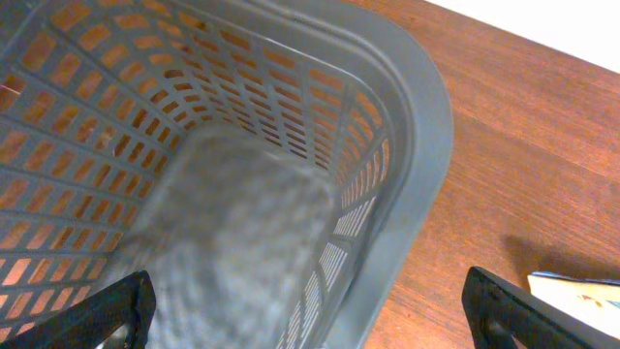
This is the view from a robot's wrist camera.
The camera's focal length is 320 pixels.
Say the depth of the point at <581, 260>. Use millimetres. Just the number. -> 384
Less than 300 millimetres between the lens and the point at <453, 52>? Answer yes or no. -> No.
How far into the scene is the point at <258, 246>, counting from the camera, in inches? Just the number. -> 15.4
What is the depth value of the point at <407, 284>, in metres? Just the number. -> 0.396
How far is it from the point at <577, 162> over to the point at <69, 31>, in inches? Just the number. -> 22.2
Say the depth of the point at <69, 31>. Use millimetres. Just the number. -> 220
